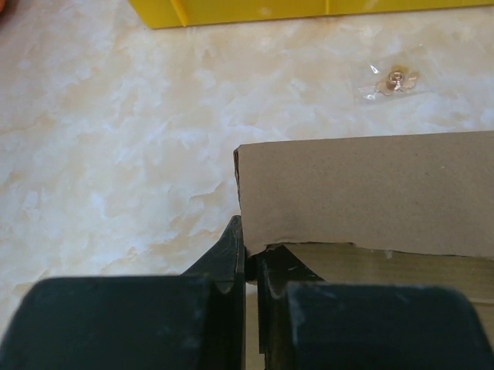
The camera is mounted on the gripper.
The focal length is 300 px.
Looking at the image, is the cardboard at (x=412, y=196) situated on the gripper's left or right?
right

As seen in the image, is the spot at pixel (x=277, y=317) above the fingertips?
no

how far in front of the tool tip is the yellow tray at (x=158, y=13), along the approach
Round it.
roughly 21 centimeters

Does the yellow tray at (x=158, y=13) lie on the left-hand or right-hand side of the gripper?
left

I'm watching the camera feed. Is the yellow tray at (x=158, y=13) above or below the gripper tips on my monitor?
above

